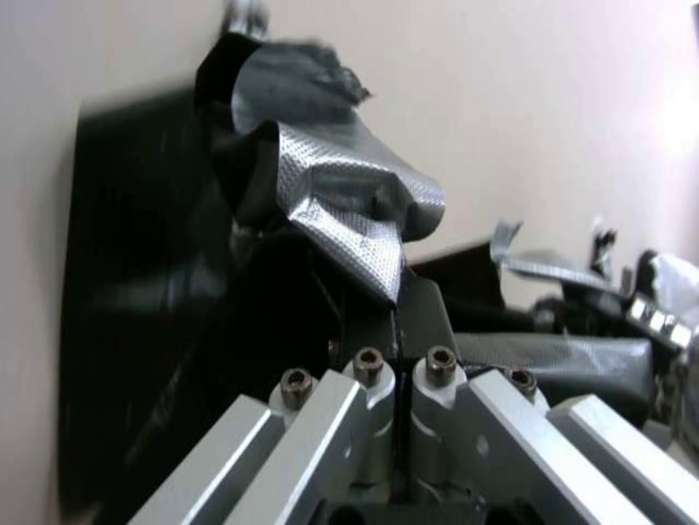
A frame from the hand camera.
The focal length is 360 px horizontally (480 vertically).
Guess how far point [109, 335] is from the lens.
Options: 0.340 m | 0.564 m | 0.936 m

0.340 m

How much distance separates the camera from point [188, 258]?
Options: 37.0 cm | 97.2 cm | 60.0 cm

37.0 cm

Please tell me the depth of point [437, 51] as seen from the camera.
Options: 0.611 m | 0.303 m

0.611 m

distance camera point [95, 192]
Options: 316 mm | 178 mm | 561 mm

316 mm

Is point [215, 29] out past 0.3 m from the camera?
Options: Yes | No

Yes

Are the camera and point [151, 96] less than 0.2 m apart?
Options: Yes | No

No

